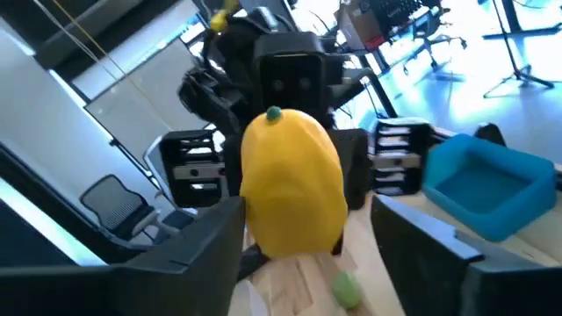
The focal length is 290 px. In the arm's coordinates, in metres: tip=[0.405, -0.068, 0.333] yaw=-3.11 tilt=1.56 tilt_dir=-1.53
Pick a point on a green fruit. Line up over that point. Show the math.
Green fruit: pixel (346, 290)
Spot straight below the gripper: (313, 206)
Offset right in the picture ≈ -0.093 m, after correcting for the viewing angle (in raw pixels, the point is right of the landing spot)
Offset up in the picture ≈ 0.247 m, after correcting for the viewing angle (in raw pixels, the point is below the landing spot)
Picture right, in the arm's axes = (cos(yaw), sin(yaw)) = (cos(-3.11), sin(-3.11)) = (-1.000, -0.032)
Picture up, in the arm's axes = (-sin(yaw), cos(yaw)) = (0.032, -1.000)
Move = offset right × picture right + offset up × picture up = -0.093 × (-1.000, -0.032) + 0.247 × (0.032, -1.000) = (0.101, -0.244) m
New position = tip + move = (0.405, -0.068) + (0.101, -0.244) = (0.506, -0.312) m
Length of the move = √(0.101² + (-0.244)²) = 0.264 m
Already lined up (within 0.02 m)? 0.264 ≥ 0.02, so no
